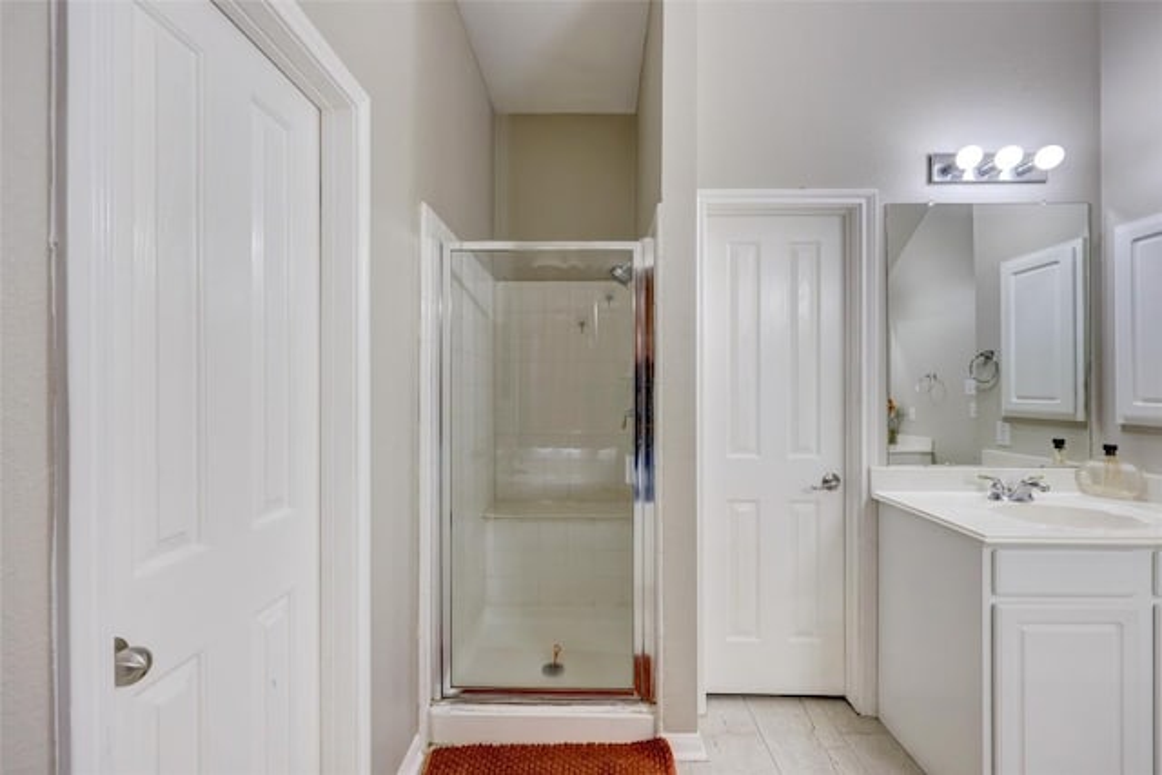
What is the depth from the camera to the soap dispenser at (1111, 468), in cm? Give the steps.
Edges: (1075, 478), (1145, 478)
Real span parallel to the image plane ≈ 26.1 cm
Apparent span = 1145 - 1075 = 70 px
Focal length ≈ 570 px
Distance = focal length * real span / apparent span = 570 * 26.1 / 70 = 212.5 cm
